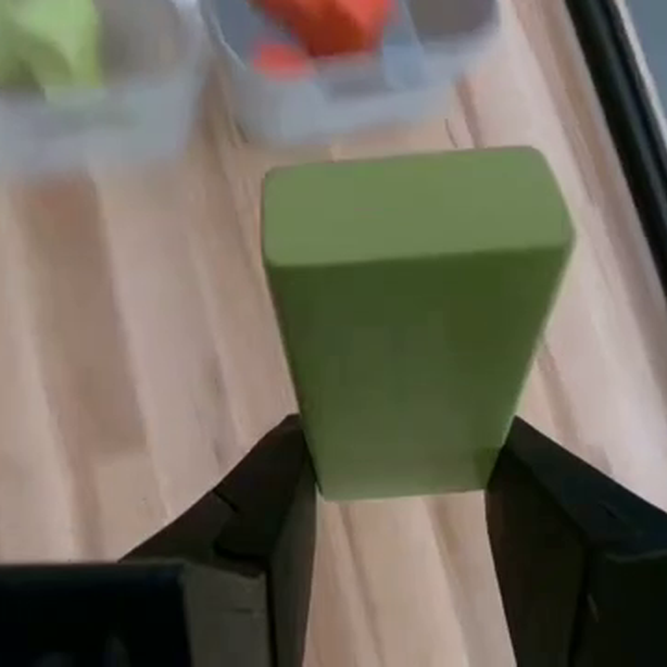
the green block at [417, 243] real width ... 2.9 centimetres
the green block at [417, 243] z distance from camera ... 5.8 centimetres
